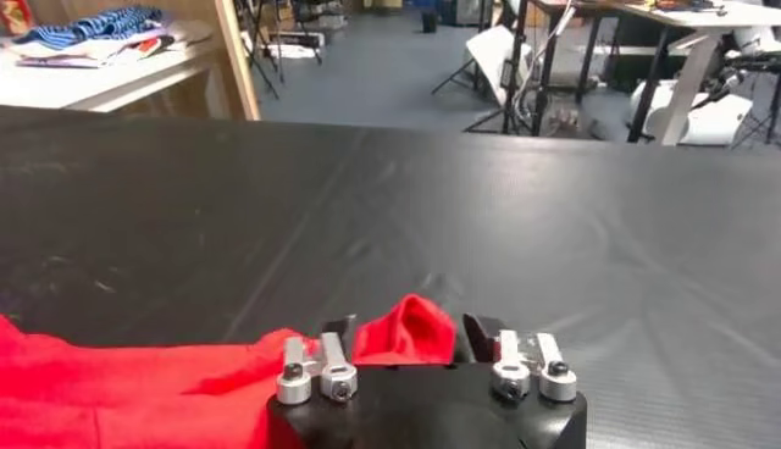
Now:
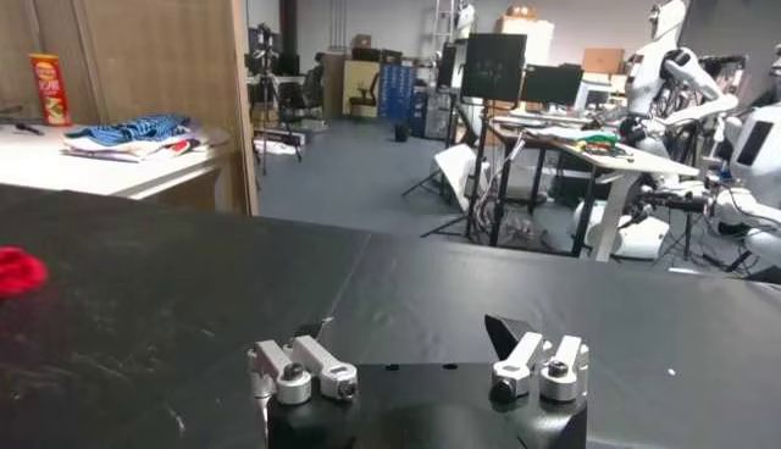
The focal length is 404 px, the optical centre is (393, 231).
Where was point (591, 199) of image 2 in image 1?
[655, 78]
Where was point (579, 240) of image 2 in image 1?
[636, 130]
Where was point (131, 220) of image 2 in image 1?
[66, 134]
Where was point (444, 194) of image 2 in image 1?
[479, 87]
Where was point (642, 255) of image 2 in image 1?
[714, 141]
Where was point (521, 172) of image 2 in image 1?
[568, 55]
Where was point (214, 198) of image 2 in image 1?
[207, 107]
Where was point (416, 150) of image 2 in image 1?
[447, 41]
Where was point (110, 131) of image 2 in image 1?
[64, 32]
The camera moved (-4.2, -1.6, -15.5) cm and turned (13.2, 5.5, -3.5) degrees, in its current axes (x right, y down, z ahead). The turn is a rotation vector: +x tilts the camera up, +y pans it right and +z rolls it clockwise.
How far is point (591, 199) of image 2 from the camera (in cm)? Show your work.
In image 1: (655, 78)
Lens distortion: small
With the camera's turn undone = (655, 78) rotated by (-13.2, -5.5, 3.5) degrees = (597, 196)
Parallax in x = 597 - 591 = 6 px, too small to triangulate
Depth by eye: about 219.4 cm
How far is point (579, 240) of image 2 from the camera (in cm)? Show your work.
In image 1: (636, 130)
Lens distortion: small
With the camera's turn undone = (636, 130) rotated by (-13.2, -5.5, 3.5) degrees = (583, 240)
Parallax in x = 583 - 579 = 4 px, too small to triangulate
Depth by eye: about 229.3 cm
